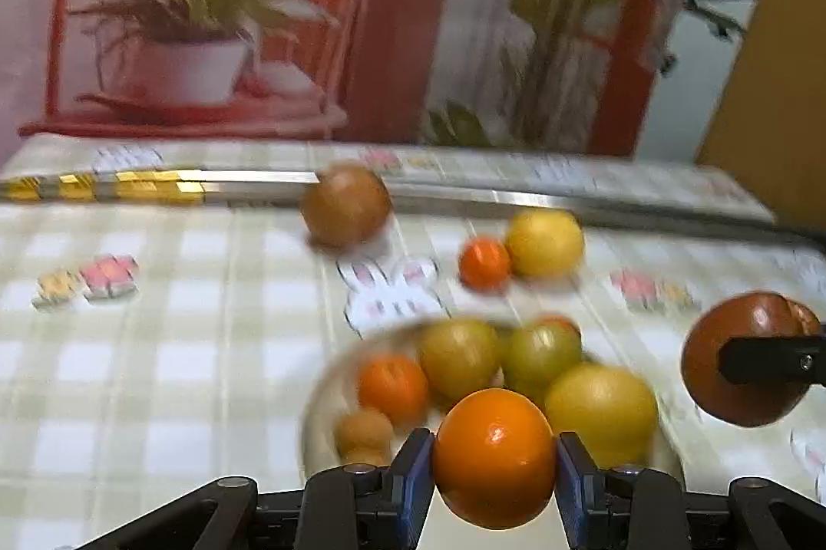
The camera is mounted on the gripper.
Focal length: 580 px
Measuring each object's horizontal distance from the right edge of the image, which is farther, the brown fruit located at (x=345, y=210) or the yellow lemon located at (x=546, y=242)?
The brown fruit.
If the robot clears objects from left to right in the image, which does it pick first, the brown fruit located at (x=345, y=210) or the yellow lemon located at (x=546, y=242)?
The brown fruit.
